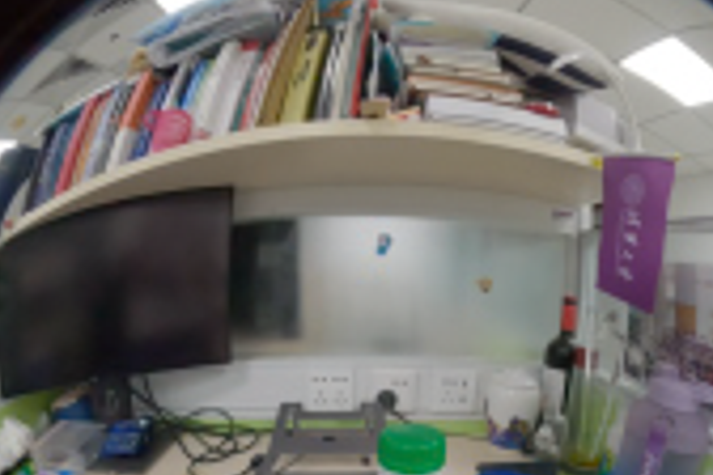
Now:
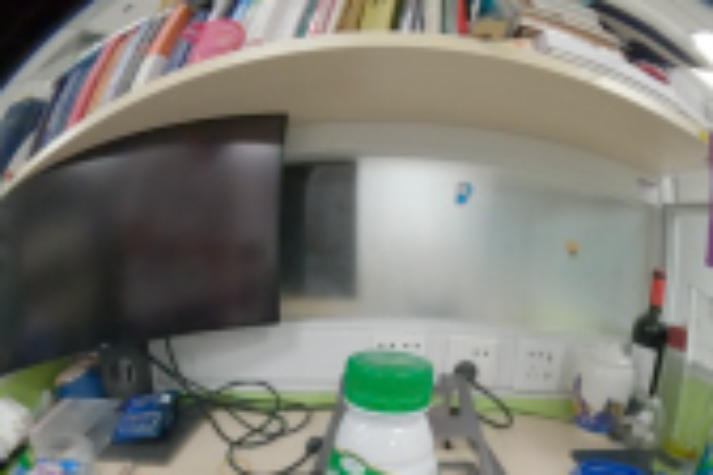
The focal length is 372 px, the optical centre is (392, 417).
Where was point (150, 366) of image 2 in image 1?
[130, 396]
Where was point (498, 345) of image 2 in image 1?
[415, 375]
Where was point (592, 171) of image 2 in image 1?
[505, 210]
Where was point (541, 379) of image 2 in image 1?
[456, 403]
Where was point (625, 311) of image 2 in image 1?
[542, 337]
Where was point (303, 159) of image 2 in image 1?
[247, 221]
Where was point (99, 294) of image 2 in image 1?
[89, 336]
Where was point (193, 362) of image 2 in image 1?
[165, 393]
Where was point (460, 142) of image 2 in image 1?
[381, 197]
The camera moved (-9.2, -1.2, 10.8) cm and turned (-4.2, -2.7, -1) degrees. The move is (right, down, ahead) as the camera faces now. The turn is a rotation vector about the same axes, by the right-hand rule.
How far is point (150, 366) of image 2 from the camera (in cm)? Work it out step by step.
Same point in image 1: (130, 396)
Lens distortion: too large to triangulate
Estimated depth ≈ 53.3 cm
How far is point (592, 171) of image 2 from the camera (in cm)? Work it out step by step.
Same point in image 1: (505, 210)
Lens distortion: too large to triangulate
Estimated depth ≈ 45.7 cm
